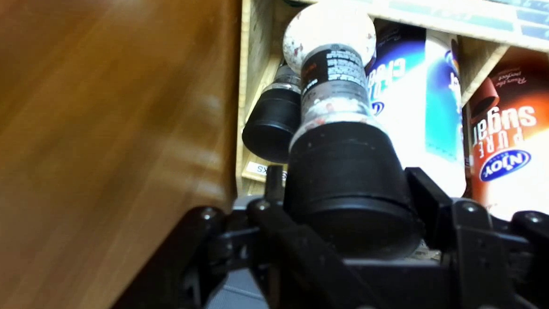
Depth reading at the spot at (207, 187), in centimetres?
Maybe 33.1 cm.
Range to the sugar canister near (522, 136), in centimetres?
The depth is 25.2 cm.
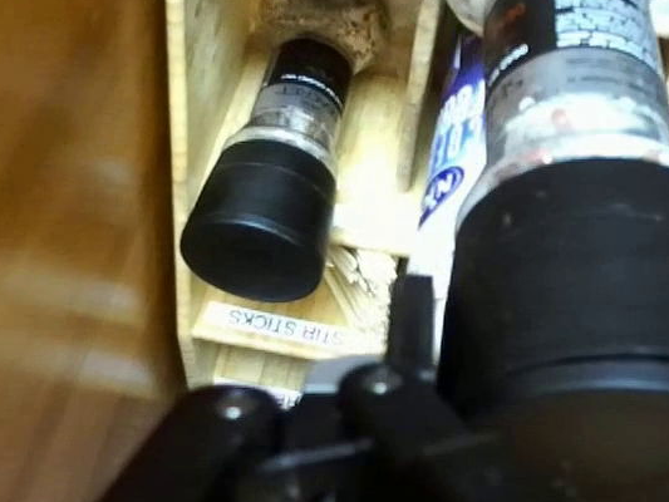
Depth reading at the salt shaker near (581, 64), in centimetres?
Maybe 17.3 cm.
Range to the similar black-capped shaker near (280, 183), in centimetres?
The depth is 37.6 cm.
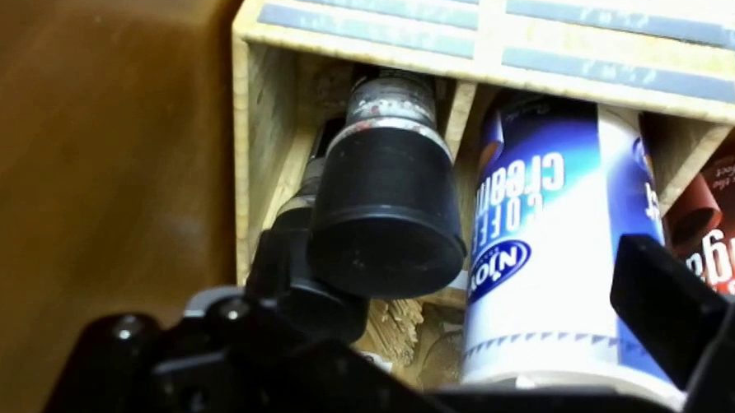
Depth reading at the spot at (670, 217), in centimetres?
Maybe 29.8 cm.
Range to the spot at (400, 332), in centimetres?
The depth is 34.4 cm.
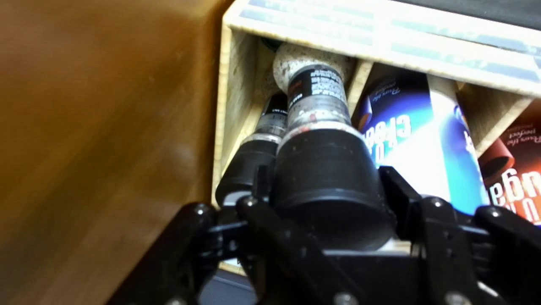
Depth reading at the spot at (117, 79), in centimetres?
Maybe 12.2 cm.
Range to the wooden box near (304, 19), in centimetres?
The depth is 21.9 cm.
